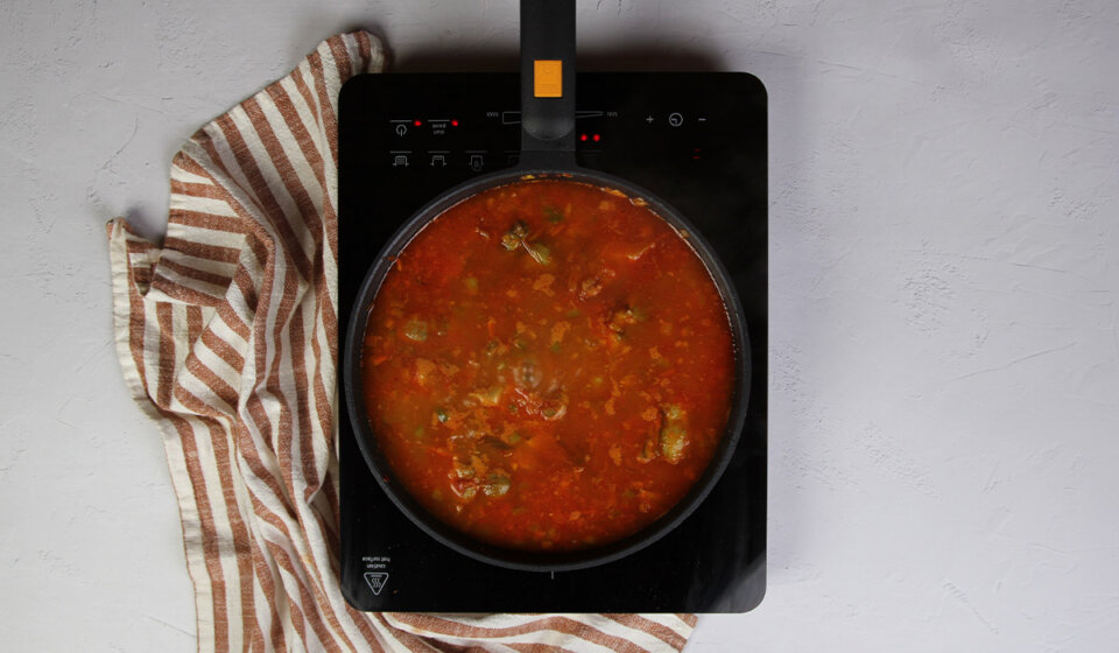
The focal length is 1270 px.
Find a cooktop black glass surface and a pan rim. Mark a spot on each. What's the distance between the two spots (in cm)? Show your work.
Cooktop black glass surface: pixel (623, 142), depth: about 83.9 cm
Pan rim: pixel (528, 555), depth: about 82.2 cm
Gap across the image: about 27.7 cm
Depth gap = 83.9 - 82.2 = 1.7 cm
Straight-line distance = sqrt(gap across the image^2 + depth gap^2) = sqrt(27.7^2 + 1.7^2) = 27.8 cm
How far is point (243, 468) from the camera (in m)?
0.883
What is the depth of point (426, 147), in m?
0.842
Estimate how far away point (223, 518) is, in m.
0.917
